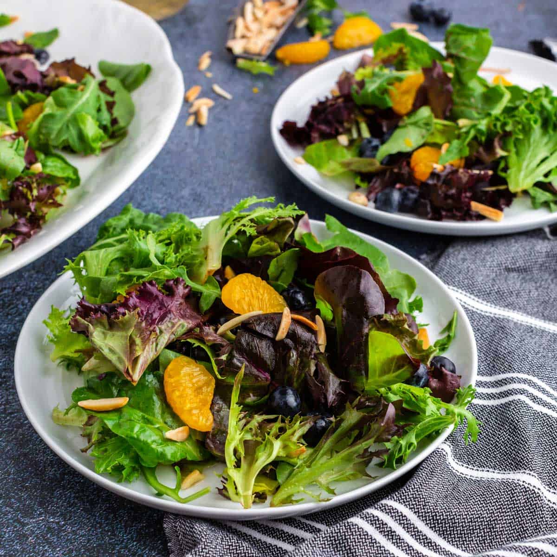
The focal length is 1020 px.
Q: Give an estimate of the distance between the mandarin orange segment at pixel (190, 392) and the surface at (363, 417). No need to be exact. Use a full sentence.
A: The mandarin orange segment at pixel (190, 392) and the surface at (363, 417) sit about 90 millimetres from each other.
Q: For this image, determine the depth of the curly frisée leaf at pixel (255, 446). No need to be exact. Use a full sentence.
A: From the lens, the curly frisée leaf at pixel (255, 446) is about 516 millimetres away.
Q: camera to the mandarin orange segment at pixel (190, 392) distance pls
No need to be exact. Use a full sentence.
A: The image puts the mandarin orange segment at pixel (190, 392) at a depth of 528 millimetres.
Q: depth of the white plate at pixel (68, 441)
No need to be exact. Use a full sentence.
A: The scene depth at the white plate at pixel (68, 441) is 538 millimetres.
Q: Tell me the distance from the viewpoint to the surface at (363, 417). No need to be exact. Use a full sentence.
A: From the look of it, the surface at (363, 417) is 524 millimetres from the camera.
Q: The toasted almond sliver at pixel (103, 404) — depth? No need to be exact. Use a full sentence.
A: From the viewpoint of this photo, the toasted almond sliver at pixel (103, 404) is 522 millimetres away.
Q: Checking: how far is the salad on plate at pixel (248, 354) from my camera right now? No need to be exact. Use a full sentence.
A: The z-distance from the camera to the salad on plate at pixel (248, 354) is 539 millimetres.
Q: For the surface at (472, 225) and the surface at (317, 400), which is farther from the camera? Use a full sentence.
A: Of the surface at (472, 225) and the surface at (317, 400), the one farther from the camera is the surface at (472, 225).
